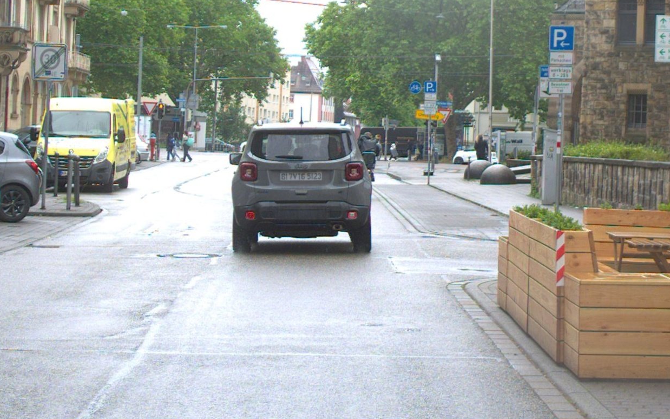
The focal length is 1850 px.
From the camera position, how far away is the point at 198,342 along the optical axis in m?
13.6

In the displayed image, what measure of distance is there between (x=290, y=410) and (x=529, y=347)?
13.1ft

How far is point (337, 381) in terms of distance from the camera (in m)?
11.8

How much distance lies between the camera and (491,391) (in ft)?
37.7

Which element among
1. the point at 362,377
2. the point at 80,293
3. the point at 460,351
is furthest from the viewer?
the point at 80,293

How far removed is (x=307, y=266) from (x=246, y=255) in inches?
72.2

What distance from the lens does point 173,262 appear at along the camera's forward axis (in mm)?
22046

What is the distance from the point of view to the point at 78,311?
16.0 metres

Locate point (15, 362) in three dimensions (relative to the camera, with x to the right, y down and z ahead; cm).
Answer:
(-211, 101, 1229)

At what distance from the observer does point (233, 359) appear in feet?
42.0

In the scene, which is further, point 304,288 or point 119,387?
point 304,288

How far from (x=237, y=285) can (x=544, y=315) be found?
5421 mm

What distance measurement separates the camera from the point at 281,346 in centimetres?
1380

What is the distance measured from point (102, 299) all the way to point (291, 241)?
6.12 metres

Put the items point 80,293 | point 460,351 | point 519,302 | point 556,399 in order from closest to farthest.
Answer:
point 556,399 < point 460,351 < point 519,302 < point 80,293

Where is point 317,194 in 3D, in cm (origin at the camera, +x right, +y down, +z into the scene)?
(-21, -18, 2275)

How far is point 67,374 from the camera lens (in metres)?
12.0

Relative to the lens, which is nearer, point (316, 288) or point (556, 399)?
point (556, 399)

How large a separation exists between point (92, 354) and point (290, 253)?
1081 centimetres

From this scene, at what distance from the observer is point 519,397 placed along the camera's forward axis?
11074mm

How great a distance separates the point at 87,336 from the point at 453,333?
2.93 meters

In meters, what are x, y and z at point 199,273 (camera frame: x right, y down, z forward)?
(-1.48, 0.69, 20.19)

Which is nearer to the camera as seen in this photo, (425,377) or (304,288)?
(425,377)
